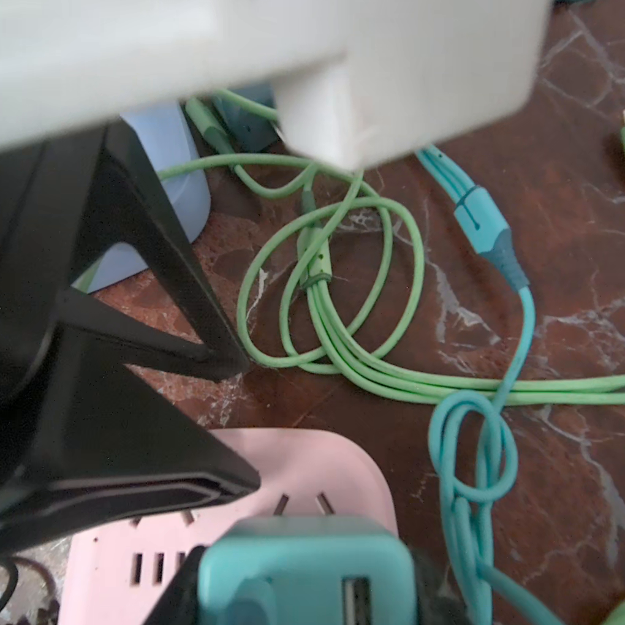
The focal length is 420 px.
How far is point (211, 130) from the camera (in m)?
0.19
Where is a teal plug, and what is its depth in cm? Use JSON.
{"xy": [301, 601], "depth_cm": 7.5}
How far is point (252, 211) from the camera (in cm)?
19.0
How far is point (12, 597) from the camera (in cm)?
15.7
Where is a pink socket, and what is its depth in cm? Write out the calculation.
Position in the image: (333, 468)
Opposite edges: (59, 609), (365, 452)
Apparent span = sqrt((365 - 59)^2 + (609 - 452)^2) = 344 px
Real span ≈ 10.1 cm
Depth = focal length * real span / apparent span = 420 * 10.1 / 344 = 12.3 cm
